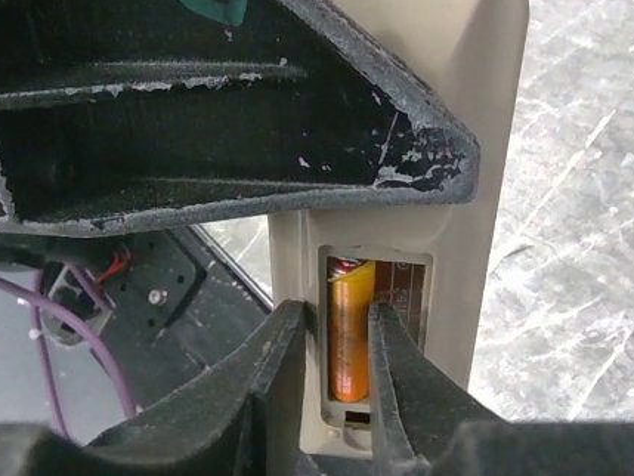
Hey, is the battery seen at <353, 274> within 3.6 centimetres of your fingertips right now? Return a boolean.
true
